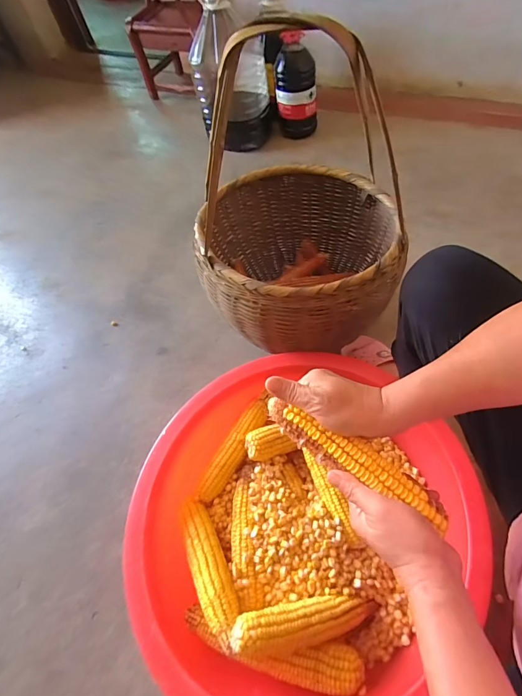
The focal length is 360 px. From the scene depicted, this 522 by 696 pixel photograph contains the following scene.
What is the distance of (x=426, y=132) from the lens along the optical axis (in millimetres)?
1304

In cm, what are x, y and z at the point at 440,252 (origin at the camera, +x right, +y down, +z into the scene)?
(20.4, -11.0, 37.8)

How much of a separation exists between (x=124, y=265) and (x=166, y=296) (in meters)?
0.198

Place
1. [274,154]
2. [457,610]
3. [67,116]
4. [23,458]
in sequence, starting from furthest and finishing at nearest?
[67,116], [274,154], [23,458], [457,610]

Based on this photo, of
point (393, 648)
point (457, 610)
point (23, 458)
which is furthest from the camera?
point (23, 458)

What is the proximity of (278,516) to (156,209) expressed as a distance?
1.077 meters

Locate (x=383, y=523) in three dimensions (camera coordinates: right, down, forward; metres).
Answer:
(0.103, 0.142, 0.291)

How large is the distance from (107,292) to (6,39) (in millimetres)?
1969

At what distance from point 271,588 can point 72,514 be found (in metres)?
0.432

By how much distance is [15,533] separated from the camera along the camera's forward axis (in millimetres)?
740

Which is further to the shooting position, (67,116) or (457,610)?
(67,116)

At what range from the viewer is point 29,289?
110.0 centimetres

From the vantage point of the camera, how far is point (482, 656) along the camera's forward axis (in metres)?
0.231

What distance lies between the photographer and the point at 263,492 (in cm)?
59.9

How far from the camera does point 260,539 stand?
1.837ft

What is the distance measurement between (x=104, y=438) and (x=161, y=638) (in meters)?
0.424

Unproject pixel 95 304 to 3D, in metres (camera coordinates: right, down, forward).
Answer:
(-0.453, -0.127, 1.049)

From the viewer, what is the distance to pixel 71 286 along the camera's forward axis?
1.099 m

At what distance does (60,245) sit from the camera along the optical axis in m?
1.190

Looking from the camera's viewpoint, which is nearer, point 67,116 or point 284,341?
point 284,341

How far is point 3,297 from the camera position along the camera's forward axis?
1.091 meters

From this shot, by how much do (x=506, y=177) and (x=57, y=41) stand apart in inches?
96.93

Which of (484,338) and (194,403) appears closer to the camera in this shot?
(484,338)
